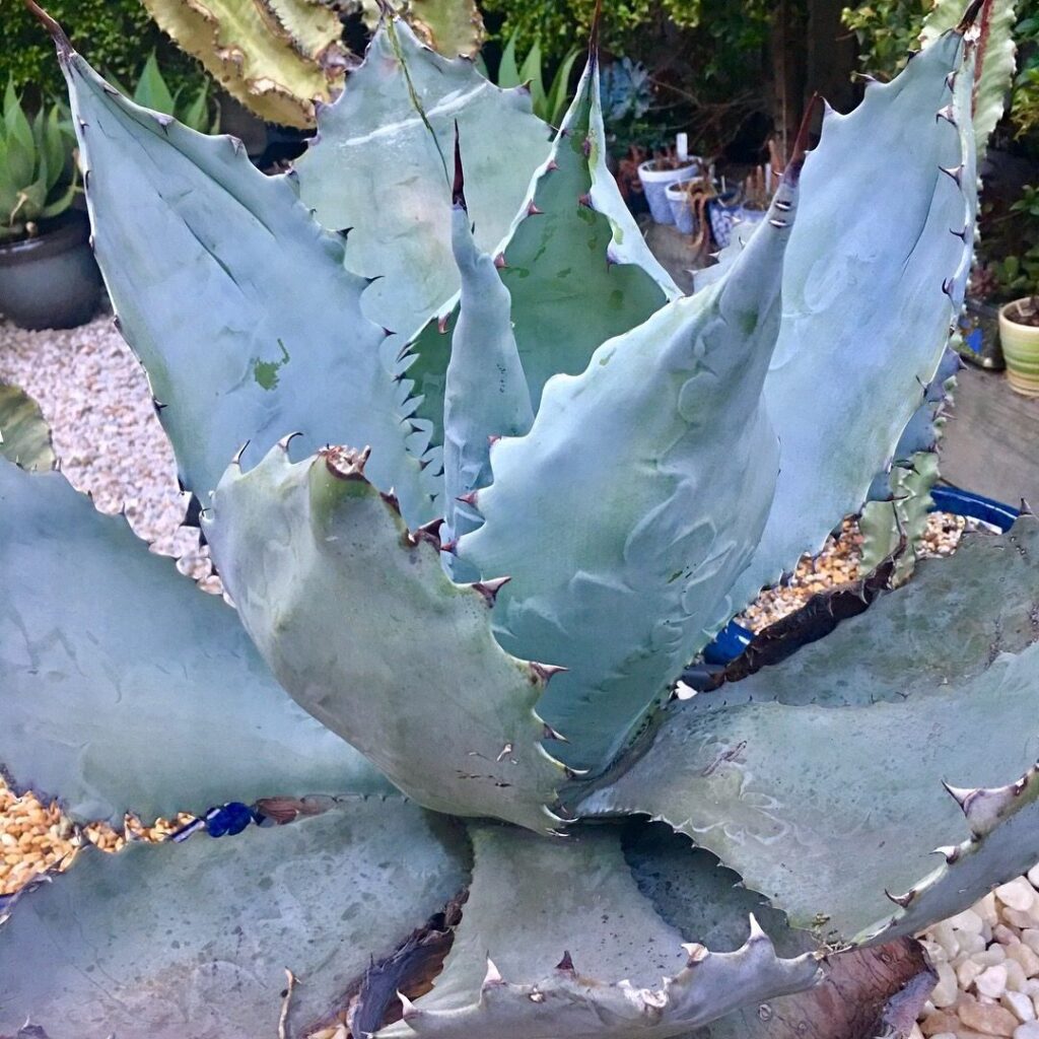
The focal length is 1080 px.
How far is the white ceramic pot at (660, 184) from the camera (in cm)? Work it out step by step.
Opposite edges: (656, 163), (657, 223)
True size ≈ 18.3 cm
Size in pixels = √((657 − 656)² + (223 − 163)²) = 60 px
Depth = focal length × true size ÷ size in pixels = 1080 × 18.3 ÷ 60 = 329.4 cm
